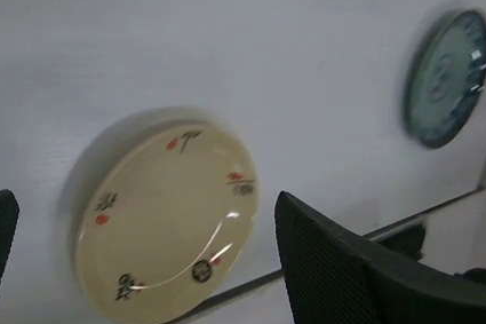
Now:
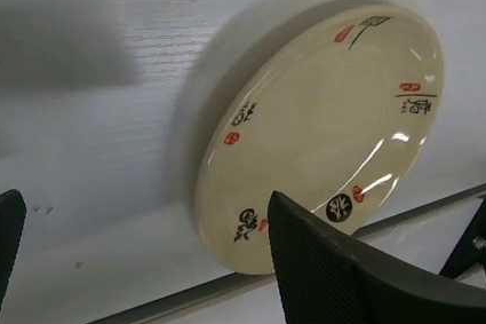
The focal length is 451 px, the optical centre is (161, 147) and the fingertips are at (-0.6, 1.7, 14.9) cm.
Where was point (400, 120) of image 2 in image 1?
[233, 201]
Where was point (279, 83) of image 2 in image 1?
[132, 178]
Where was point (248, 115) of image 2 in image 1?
[112, 202]
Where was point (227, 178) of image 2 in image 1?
[103, 251]
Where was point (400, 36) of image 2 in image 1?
[215, 142]
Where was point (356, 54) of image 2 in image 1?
[187, 156]
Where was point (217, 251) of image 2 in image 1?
[105, 309]
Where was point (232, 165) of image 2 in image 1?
[105, 240]
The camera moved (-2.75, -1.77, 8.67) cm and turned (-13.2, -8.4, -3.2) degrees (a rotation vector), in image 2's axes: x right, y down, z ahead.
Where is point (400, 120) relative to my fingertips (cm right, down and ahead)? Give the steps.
Same point in image 1: (233, 201)
Lens distortion: small
With the camera's turn undone = (233, 201) rotated by (13.2, 8.4, 3.2) degrees = (303, 103)
Shift in x = 303 − 400 = -97 px
Pixels from centre = 303 − 161 = 142 px
Depth = (focal length × move right − pixels from centre × move ahead) / shift = (451 × (-2.75) − 142 × 8.67) / (-97) = (-1240.25 − 1231.14) / (-97) = -2471.39 / (-97) = 25.5 cm
Right of the camera ≈ 13.7 cm
Down from the camera ≈ -1.5 cm
From the fingertips = (right, down, depth) − fingertips = (13.7, -1.5, 25.5) − (-0.6, 1.7, 14.9) = (14.3, -3.2, 10.6) cm
Between the fingers? no
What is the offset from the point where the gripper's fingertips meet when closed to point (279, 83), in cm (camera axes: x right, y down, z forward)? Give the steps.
Same point in image 1: (132, 178)
Lens distortion: small
With the camera's turn undone = (132, 178) rotated by (13.2, 8.4, 3.2) degrees = (200, 73)
Shift in x = 200 − 279 = -79 px
Pixels from centre = 200 − 161 = 39 px
Depth = (focal length × move right − pixels from centre × move ahead) / shift = (451 × (-2.75) − 39 × 8.67) / (-79) = (-1240.25 − 338.13) / (-79) = -1578.38 / (-79) = 20.0 cm
Right of the camera = (x − centre x) × depth / focal length = (279 − 161) × 20.0 / 451 = 5.2 cm
Down from the camera = (y − centre y) × depth / focal length = (83 − 147) × 20.0 / 451 = -2.8 cm
From the fingertips = (right, down, depth) − fingertips = (5.2, -2.8, 20.0) − (-0.6, 1.7, 14.9) = (5.8, -4.5, 5.1) cm
Between the fingers? no
